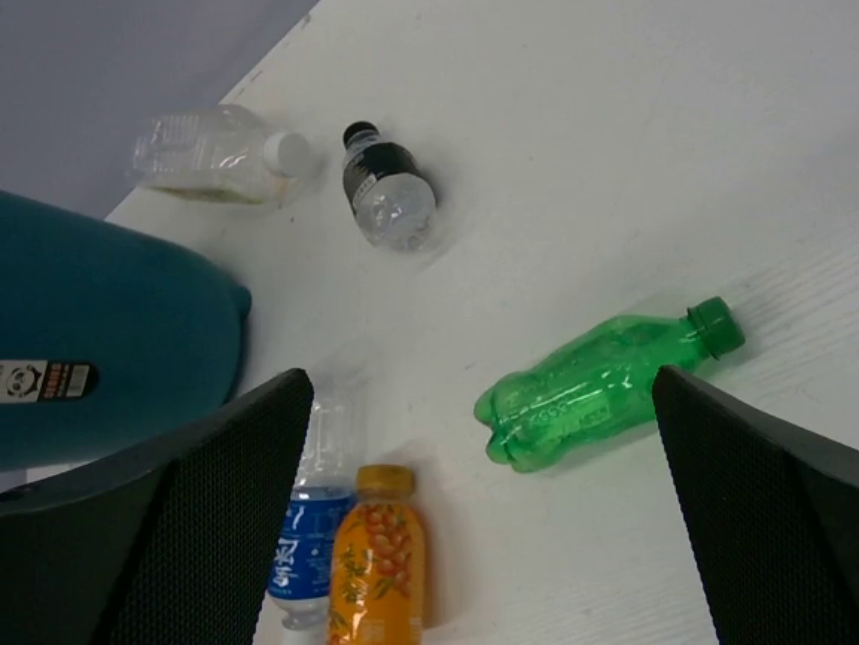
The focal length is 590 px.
Question: Given that the orange bottle located at [378, 544] won't move, must the green bottle located at [587, 392] go left or right to reach it?
Answer: left

Question: If the gripper moves 0.1 meters straight forward, do its fingertips overshoot the position level with the green bottle located at [587, 392]?
Answer: yep

Question: Which vertical direction in the frame gets the orange bottle located at [378, 544] over to the green bottle located at [587, 392]?
Answer: up

